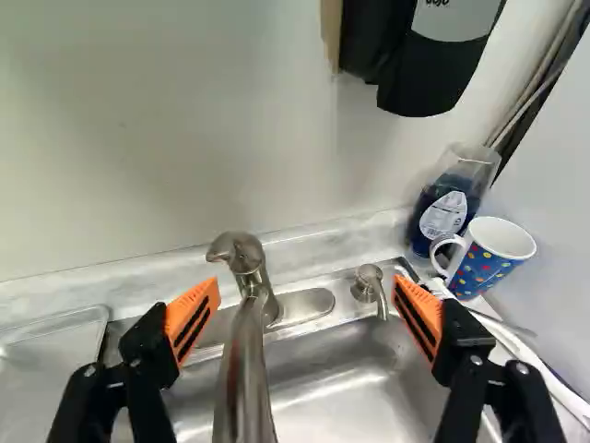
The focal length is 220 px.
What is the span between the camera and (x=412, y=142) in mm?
347

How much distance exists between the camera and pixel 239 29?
207 mm

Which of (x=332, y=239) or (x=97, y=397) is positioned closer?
(x=97, y=397)

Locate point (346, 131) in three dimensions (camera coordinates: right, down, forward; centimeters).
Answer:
(5.9, -13.9, 30.8)

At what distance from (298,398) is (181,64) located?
0.585m

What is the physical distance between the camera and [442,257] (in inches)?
15.99

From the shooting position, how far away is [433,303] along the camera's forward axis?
0.458 feet

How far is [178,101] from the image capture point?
23.4 centimetres

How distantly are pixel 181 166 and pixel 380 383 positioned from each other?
561 millimetres

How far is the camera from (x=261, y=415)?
0.141m

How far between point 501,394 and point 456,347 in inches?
1.12

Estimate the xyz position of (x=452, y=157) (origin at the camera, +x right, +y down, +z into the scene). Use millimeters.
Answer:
(220, -108, 325)

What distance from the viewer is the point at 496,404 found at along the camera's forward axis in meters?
0.103

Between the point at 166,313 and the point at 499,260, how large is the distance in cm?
40.1

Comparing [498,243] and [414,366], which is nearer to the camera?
[498,243]

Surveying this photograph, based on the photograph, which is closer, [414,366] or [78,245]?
[78,245]

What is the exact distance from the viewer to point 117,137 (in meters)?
0.241
